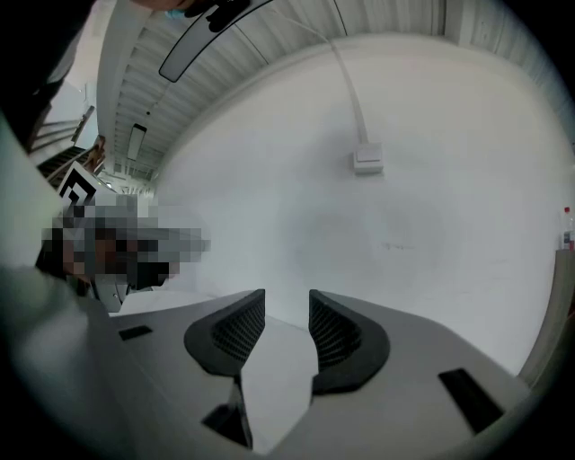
What depth would a depth sensor at the camera report for the surface at <353, 222> in mm? Use a full sentence.
The surface at <353, 222> has a depth from the camera of 397 mm.
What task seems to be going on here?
Unclear; the gripper is empty and facing a wall.
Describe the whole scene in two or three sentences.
A wide-angle camera on a gripper looks toward a plain white wall beneath a ribbed ceiling, with two black ridged fingertips at the bottom of the view. A small white box is mounted on the wall with a cable running up from it. At the left there is a black-and-white square marker and a pixelated area, and a bottle with a red cap is partly visible at the right edge.
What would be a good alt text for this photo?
Fisheye view from a gripper with black ridged fingers facing a white wall with a small mounted box.
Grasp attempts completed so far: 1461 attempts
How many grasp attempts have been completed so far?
1461 attempts
i need the depth for the small box located at <367, 159>
I need it in mm. Use a full sentence.
Relative to the camera, the small box located at <367, 159> sits at a depth of 345 mm.
